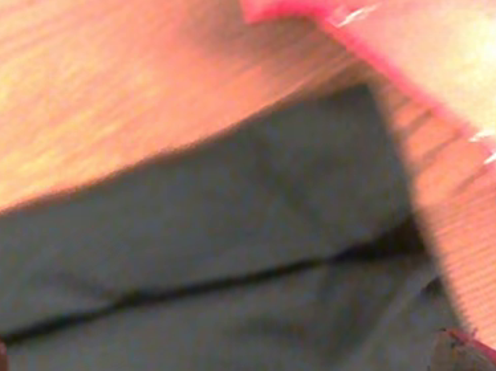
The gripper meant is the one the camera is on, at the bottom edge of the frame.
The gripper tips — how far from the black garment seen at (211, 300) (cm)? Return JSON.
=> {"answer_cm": 17.3}
